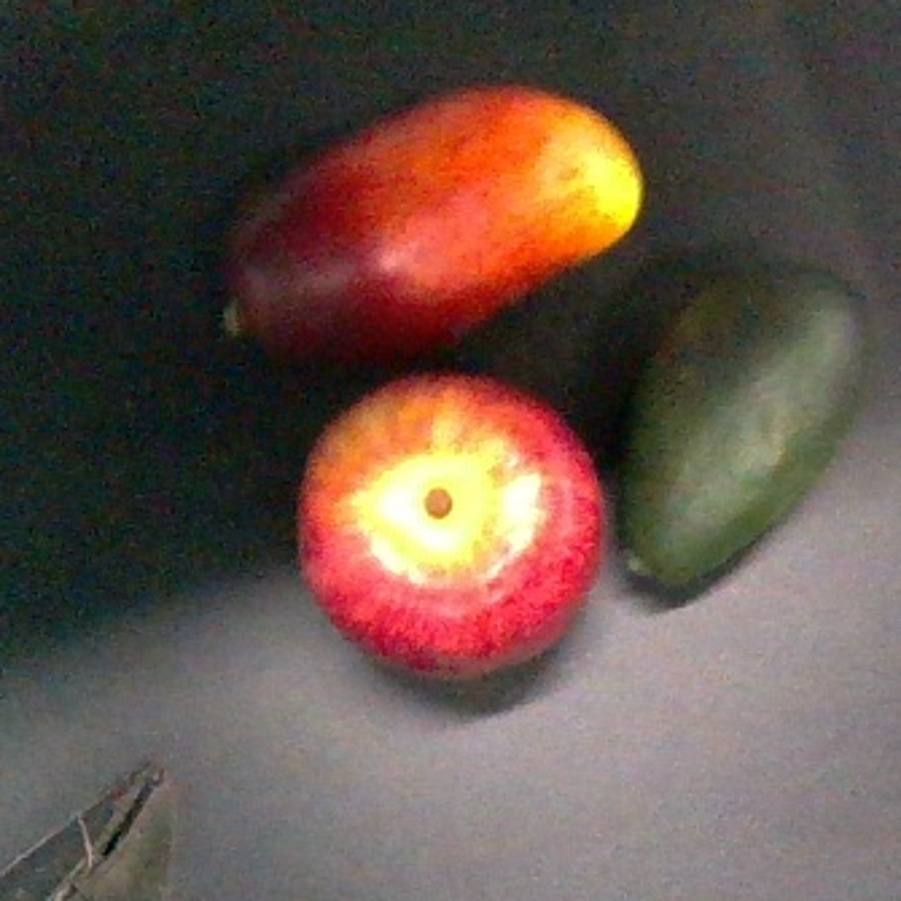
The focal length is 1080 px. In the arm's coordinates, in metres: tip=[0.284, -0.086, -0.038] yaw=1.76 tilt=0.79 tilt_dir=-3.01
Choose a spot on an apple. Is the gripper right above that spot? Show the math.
Apple: at (450, 525)
Spot straight below the gripper: (511, 840)
Offset right in the picture ≈ -0.017 m
Offset up in the picture ≈ 0.063 m
Picture right, in the arm's axes = (cos(yaw), sin(yaw)) = (cos(1.76), sin(1.76)) = (-0.188, 0.982)
Picture up, in the arm's axes = (-sin(yaw), cos(yaw)) = (-0.982, -0.188)
Move = offset right * picture right + offset up * picture up = -0.017 * (-0.188, 0.982) + 0.063 * (-0.982, -0.188) = (-0.059, -0.029) m
Target = tip + move = (0.284, -0.086) + (-0.059, -0.029) = (0.225, -0.115) m
Length of the move = sqrt((-0.059)^2 + (-0.029)^2) = 0.066 m
Lined up (within 0.02 m)? 0.066 >= 0.02, so no
